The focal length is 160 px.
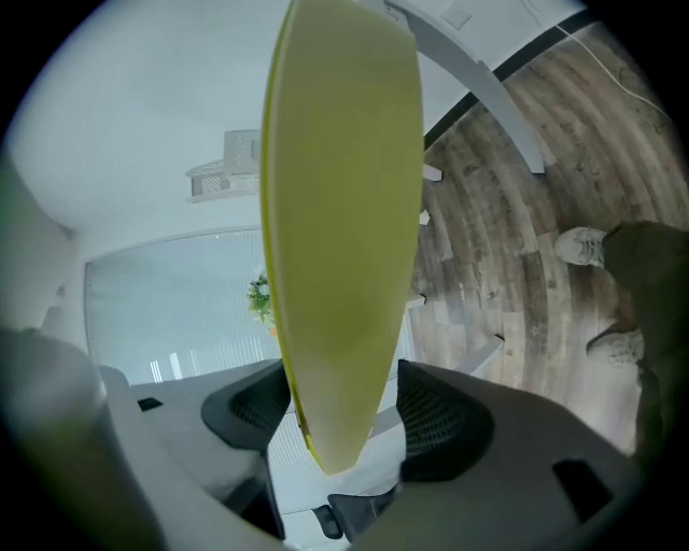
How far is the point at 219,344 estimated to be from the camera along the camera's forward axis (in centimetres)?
70.3

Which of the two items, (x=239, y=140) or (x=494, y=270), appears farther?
(x=494, y=270)

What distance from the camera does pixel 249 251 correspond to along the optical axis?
835 mm

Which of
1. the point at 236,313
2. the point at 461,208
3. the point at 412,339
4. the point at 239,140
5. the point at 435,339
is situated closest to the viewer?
the point at 239,140

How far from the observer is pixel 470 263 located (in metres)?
0.65

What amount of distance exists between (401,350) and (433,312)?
371 millimetres

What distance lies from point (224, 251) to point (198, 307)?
34.1 cm

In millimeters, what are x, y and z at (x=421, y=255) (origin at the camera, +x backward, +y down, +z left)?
(-940, -130, -477)

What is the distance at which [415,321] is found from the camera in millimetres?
1062

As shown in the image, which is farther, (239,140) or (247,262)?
(247,262)

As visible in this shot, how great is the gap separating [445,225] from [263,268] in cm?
90.4

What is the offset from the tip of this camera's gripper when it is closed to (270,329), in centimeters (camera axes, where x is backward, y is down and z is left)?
(-45.3, 14.6, 26.7)

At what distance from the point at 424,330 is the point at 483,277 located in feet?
1.75

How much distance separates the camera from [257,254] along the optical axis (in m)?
0.85

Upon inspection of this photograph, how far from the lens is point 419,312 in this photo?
3.326 ft

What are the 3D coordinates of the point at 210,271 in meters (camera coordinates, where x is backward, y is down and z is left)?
(-0.745, -0.027, 0.735)

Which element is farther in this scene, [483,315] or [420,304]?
[420,304]

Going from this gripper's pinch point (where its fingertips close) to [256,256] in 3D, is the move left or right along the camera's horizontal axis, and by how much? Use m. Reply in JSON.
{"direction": "left", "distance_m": 0.485}

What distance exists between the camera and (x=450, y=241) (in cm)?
73.9

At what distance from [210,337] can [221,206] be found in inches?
29.42

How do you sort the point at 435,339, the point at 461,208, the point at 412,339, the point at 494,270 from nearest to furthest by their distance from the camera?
the point at 494,270
the point at 461,208
the point at 435,339
the point at 412,339

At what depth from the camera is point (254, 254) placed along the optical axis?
33.17 inches

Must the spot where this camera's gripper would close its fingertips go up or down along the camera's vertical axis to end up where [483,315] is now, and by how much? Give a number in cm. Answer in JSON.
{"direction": "down", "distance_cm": 13.0}

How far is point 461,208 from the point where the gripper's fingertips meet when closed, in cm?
87.5

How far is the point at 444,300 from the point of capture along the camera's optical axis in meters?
0.82

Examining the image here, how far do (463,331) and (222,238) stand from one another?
4.655ft

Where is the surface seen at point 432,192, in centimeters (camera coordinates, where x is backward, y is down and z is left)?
(-77.8, -47.1, -49.0)
